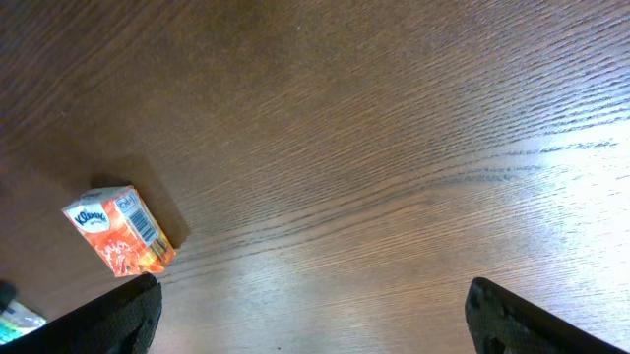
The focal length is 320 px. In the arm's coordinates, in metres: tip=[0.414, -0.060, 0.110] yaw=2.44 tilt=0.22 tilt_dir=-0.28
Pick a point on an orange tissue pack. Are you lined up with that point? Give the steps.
Orange tissue pack: pixel (110, 216)
Spot straight below the gripper: (351, 140)
Offset right in the picture ≈ -0.175 m
Offset up in the picture ≈ -0.068 m
Picture right, in the arm's axes = (cos(yaw), sin(yaw)) = (cos(2.44), sin(2.44)) = (-0.764, 0.645)
Picture up, in the arm's axes = (-sin(yaw), cos(yaw)) = (-0.645, -0.764)
Move = offset right * picture right + offset up * picture up = -0.175 * (-0.764, 0.645) + (-0.068) * (-0.645, -0.764) = (0.178, -0.061) m
Target = tip + move = (0.414, -0.060) + (0.178, -0.061) = (0.592, -0.121) m
Distance to move = sqrt(0.178^2 + (-0.061)^2) = 0.188 m
Lined up (within 0.02 m)? 0.188 >= 0.02, so no
